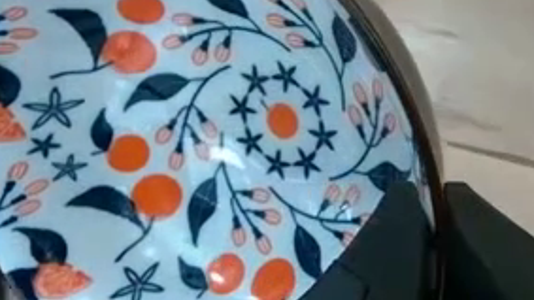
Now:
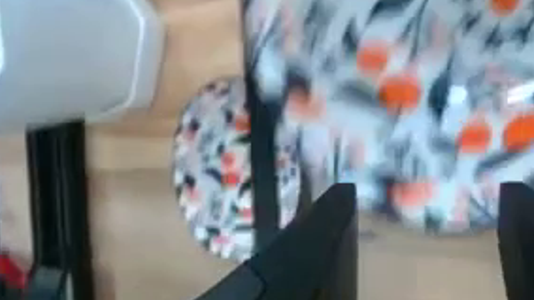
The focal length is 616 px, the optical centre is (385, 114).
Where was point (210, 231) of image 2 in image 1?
out of view
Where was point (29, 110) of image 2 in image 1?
out of view
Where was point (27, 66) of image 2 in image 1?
out of view
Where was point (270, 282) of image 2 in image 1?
on the gripper
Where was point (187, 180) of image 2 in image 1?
out of view
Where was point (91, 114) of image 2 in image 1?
out of view
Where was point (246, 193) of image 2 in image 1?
out of view
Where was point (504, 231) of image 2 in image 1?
on the gripper
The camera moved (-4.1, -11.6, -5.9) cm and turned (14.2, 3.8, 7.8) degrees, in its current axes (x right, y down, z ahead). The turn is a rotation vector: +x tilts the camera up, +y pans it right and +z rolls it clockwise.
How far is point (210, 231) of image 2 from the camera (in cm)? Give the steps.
Match in image 1: out of view, so can't triangulate
Depth by eye ≈ 42.3 cm
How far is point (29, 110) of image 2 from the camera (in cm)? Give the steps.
Match in image 1: out of view, so can't triangulate
Depth by eye ≈ 44.9 cm
